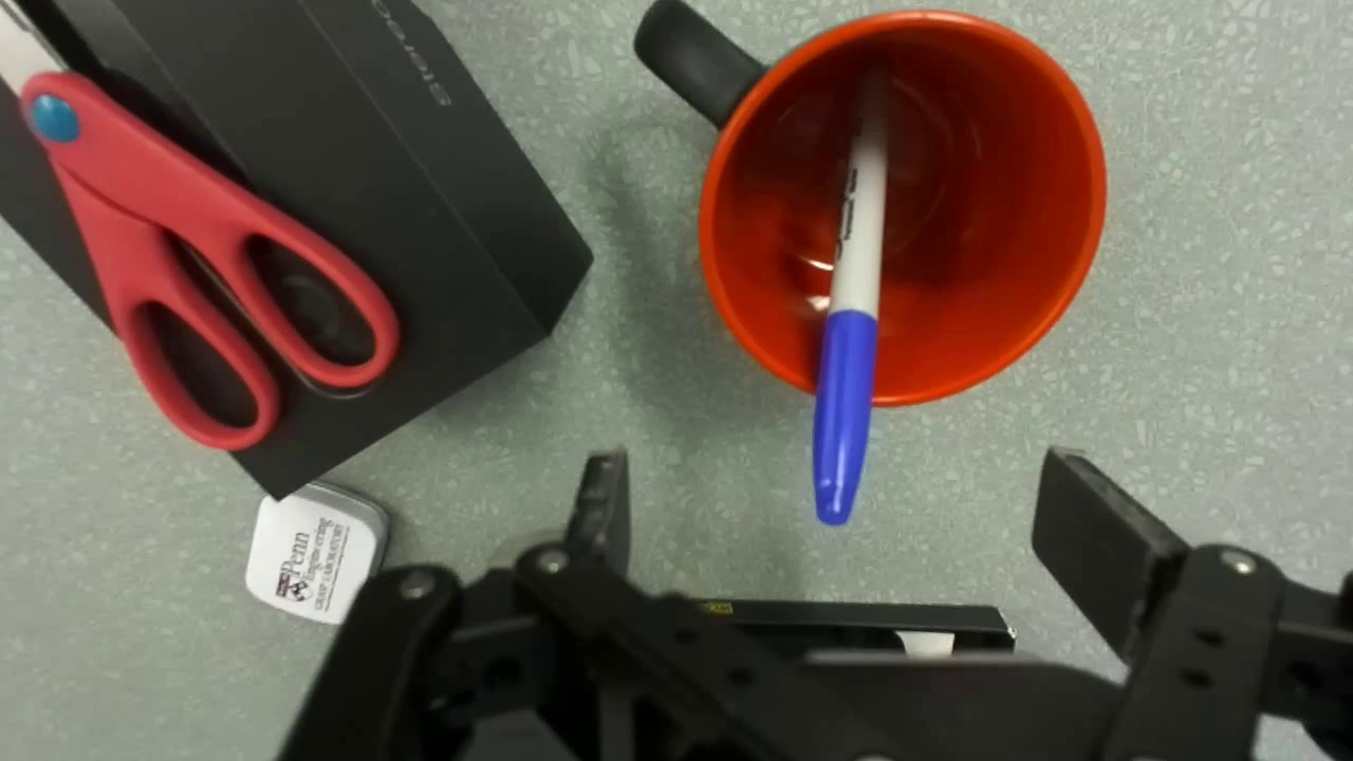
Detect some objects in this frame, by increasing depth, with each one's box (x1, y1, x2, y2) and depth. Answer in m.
1. red scissors: [20, 72, 399, 450], 0.177 m
2. black box: [0, 0, 592, 496], 0.179 m
3. blue marker: [813, 72, 889, 525], 0.179 m
4. orange mug: [635, 0, 1107, 406], 0.212 m
5. black box: [696, 599, 1015, 660], 0.308 m

